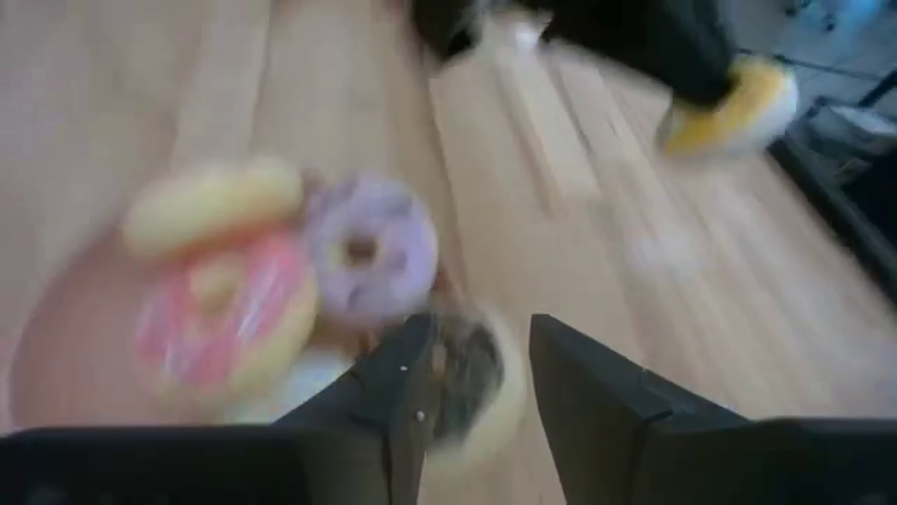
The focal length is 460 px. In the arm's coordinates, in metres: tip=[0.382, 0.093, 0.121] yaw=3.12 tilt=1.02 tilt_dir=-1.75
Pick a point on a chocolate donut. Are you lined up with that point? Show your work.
Chocolate donut: at (470, 372)
Going straight down, the gripper lands at: (394, 462)
Gap right in the picture: about 0.017 m
Gap up in the picture: about 0.019 m
Picture right, in the arm's axes = (cos(yaw), sin(yaw)) = (cos(3.12), sin(3.12)) = (-1.000, 0.022)
Picture up, in the arm's axes = (-sin(yaw), cos(yaw)) = (-0.022, -1.000)
Move = gap right * picture right + gap up * picture up = 0.017 * (-1.000, 0.022) + 0.019 * (-0.022, -1.000) = (-0.017, -0.019) m
Goal = tip + move = (0.382, 0.093) + (-0.017, -0.019) = (0.365, 0.074) m
Length of the move = sqrt((-0.017)^2 + (-0.019)^2) = 0.025 m
Lined up (within 0.02 m)? 0.025 >= 0.02, so no
